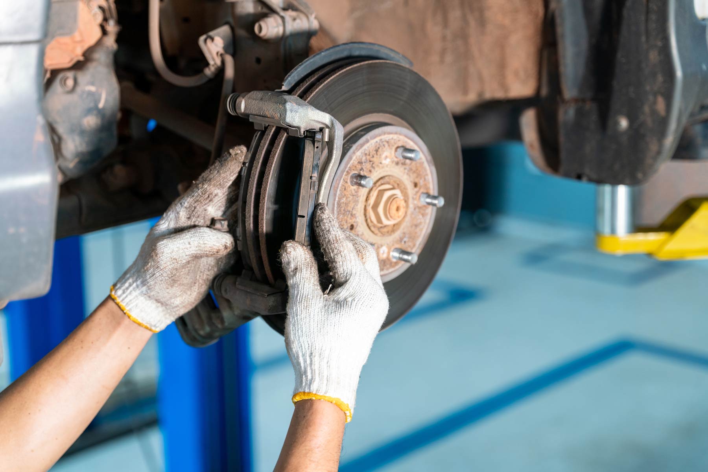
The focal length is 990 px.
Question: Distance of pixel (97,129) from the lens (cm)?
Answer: Looks like 113.9 centimeters.

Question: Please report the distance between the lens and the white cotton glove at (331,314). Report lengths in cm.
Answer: About 94.7 centimeters.

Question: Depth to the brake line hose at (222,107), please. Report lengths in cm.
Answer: Depth: 107.0 centimeters.

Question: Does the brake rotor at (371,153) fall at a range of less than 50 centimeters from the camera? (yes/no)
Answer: No.

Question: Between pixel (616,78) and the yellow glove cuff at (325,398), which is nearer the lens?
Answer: The nearer one is the yellow glove cuff at (325,398).

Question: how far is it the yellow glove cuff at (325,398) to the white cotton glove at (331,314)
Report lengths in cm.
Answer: About 8.0 centimeters apart.

